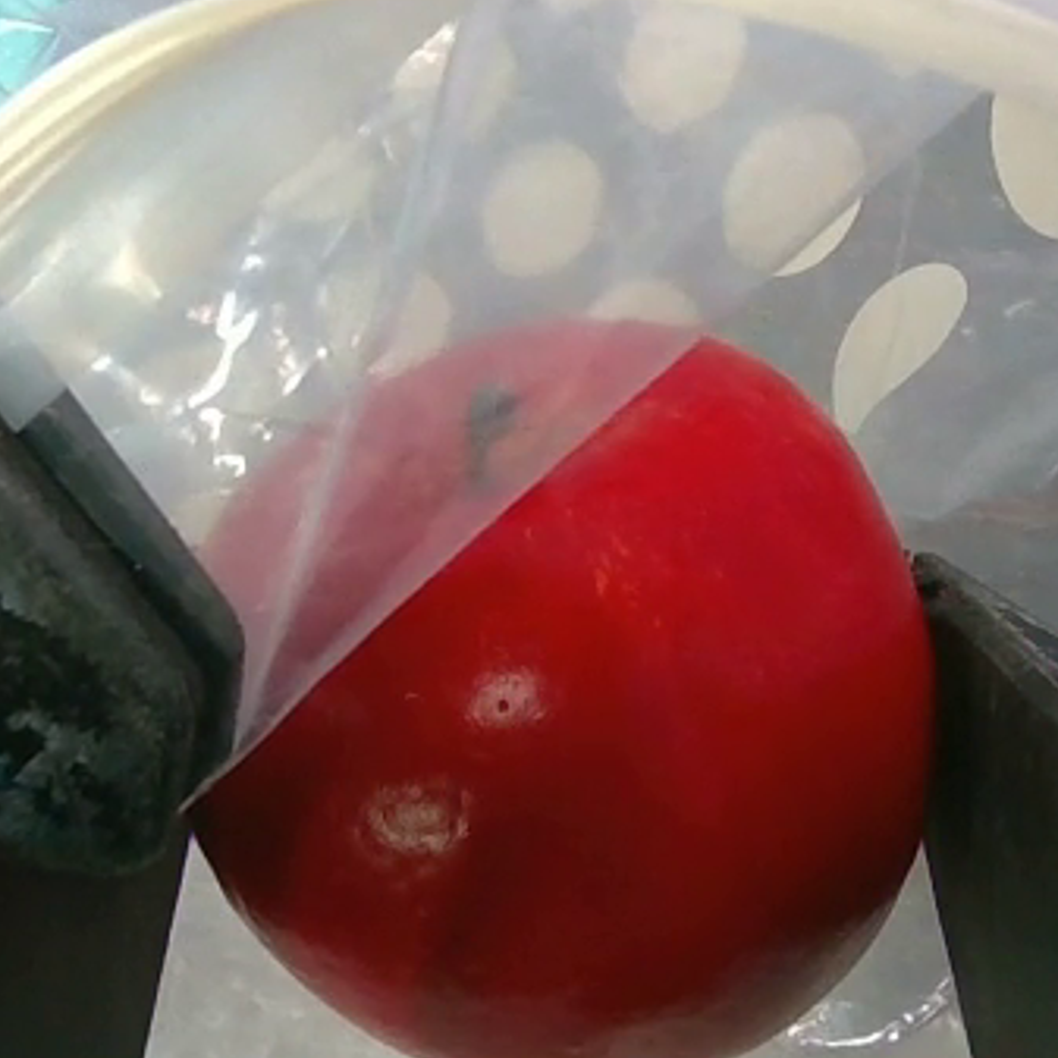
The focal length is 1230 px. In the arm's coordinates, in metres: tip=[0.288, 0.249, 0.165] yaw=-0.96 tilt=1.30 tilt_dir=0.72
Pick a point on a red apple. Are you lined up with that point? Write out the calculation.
Red apple: at (601, 745)
Going straight down, the gripper lands at: (556, 569)
Error right in the image: about 0.021 m
Error up in the image: about -0.028 m
Image right, in the arm's axes = (cos(yaw), sin(yaw)) = (cos(-0.96), sin(-0.96)) = (0.574, -0.819)
Image up, in the arm's axes = (-sin(yaw), cos(yaw)) = (0.819, 0.574)
Move = error right * image right + error up * image up = 0.021 * (0.574, -0.819) + (-0.028) * (0.819, 0.574) = (-0.011, -0.033) m
Target = tip + move = (0.288, 0.249) + (-0.011, -0.033) = (0.277, 0.216) m
Length of the move = sqrt((-0.011)^2 + (-0.033)^2) = 0.035 m
Lined up (within 0.02 m)? 0.035 >= 0.02, so no
